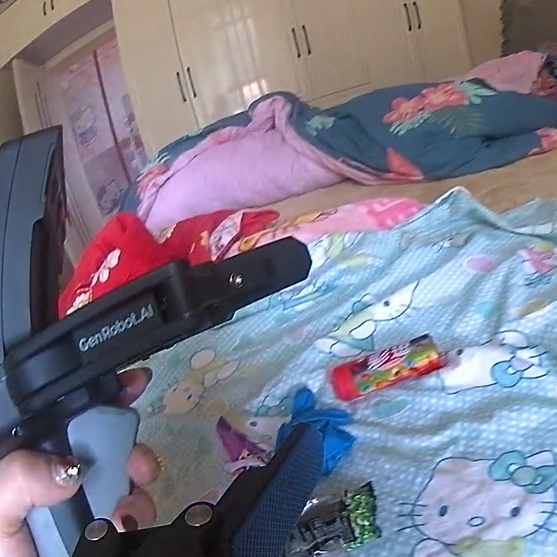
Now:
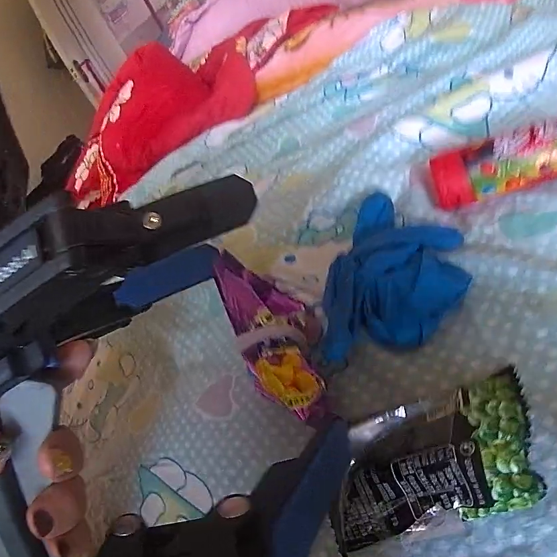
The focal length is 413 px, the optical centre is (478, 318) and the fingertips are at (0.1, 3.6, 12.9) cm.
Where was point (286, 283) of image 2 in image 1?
[252, 438]
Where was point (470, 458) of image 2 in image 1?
[345, 517]
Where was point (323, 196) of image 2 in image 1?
[272, 385]
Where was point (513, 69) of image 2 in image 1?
[390, 299]
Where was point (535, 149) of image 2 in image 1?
[392, 363]
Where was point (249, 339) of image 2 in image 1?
[236, 465]
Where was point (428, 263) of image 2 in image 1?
[331, 431]
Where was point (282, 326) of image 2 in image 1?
[254, 460]
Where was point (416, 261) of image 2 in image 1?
[325, 429]
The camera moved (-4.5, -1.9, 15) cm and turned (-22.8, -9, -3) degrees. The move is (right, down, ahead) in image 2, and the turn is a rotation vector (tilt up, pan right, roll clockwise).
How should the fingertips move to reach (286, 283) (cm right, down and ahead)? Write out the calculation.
In image 1: (252, 438)
Lens distortion: too large to triangulate
Depth ≈ 19.1 cm
Right of the camera ≈ -9.6 cm
Down from the camera ≈ -1.8 cm
Offset = (right, down, depth) - fingertips = (-9.6, -1.8, 19.1) - (0.1, 3.6, 12.9) = (-9.7, -5.4, 6.2) cm
Would closing now pinch that exact spot? no
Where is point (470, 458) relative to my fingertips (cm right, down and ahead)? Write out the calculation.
In image 1: (345, 517)
Lens distortion: too large to triangulate
Depth ≈ 11.6 cm
Right of the camera ≈ -0.2 cm
Down from the camera ≈ 4.1 cm
Offset = (right, down, depth) - fingertips = (-0.2, 4.1, 11.6) - (0.1, 3.6, 12.9) = (-0.3, 0.5, -1.3) cm
Would closing now pinch that exact spot? yes
